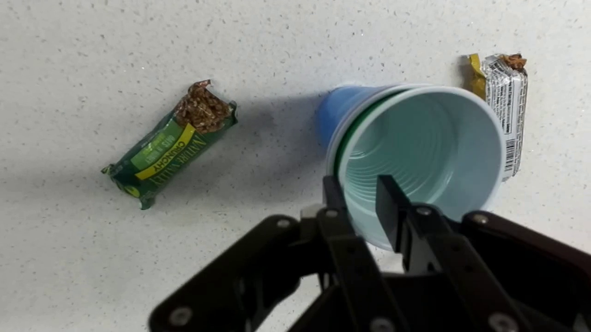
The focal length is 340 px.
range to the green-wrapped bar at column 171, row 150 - 27.4 cm
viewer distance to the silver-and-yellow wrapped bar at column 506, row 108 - 28.8 cm
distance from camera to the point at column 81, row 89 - 27.5 cm
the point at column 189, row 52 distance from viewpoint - 27.2 cm
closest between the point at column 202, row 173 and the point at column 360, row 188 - The point at column 360, row 188
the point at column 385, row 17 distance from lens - 27.6 cm
